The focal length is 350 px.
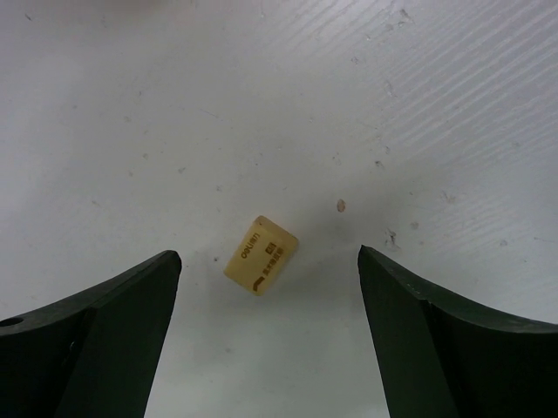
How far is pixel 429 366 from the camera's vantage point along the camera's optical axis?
0.078 m

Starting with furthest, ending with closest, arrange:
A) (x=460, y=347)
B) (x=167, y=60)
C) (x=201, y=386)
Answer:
1. (x=201, y=386)
2. (x=167, y=60)
3. (x=460, y=347)

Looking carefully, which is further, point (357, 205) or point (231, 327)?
point (231, 327)

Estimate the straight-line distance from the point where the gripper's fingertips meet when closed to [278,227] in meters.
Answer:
0.018

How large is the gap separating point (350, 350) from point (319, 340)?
0.017 m

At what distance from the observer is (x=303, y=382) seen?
189 millimetres

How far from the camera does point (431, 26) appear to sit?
0.125m

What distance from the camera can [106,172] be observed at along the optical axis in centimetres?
17.7

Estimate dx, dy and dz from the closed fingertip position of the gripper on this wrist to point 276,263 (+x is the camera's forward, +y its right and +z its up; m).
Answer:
(0.007, 0.003, -0.004)

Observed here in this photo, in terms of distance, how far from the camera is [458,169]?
138mm

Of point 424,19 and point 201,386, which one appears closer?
point 424,19

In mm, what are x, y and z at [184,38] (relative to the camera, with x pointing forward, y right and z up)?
(147, -41, 74)

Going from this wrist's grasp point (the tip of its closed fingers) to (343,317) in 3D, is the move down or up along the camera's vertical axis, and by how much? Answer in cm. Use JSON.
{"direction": "down", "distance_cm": 3.3}

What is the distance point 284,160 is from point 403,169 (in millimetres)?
51

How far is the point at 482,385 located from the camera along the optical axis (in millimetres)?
59

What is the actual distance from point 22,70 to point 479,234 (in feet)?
0.750

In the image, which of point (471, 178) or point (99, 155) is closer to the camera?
point (471, 178)

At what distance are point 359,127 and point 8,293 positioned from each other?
243mm

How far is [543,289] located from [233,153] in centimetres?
14.7

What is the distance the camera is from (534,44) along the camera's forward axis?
120mm

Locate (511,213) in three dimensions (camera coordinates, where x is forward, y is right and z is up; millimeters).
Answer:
(139, 94, -1)

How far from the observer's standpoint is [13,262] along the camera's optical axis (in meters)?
0.213

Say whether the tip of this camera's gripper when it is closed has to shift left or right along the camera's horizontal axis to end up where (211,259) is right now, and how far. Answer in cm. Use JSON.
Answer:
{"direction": "left", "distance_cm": 3.1}

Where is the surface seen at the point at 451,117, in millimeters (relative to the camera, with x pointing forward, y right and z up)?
(133, 66, 36)

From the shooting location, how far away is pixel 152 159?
168 millimetres

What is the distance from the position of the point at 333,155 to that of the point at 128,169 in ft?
0.337

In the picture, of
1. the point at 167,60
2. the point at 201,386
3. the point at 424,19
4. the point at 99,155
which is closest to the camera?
the point at 424,19
